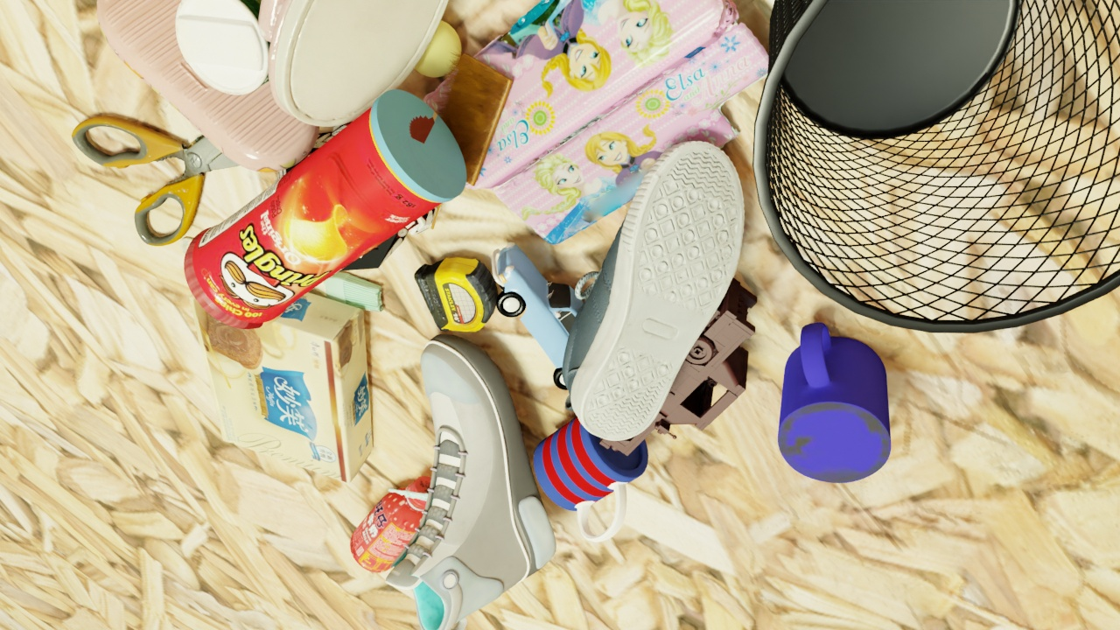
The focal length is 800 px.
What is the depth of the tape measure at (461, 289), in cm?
69.6
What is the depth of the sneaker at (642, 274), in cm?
60.3
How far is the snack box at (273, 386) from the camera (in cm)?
80.1
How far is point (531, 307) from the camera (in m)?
0.64
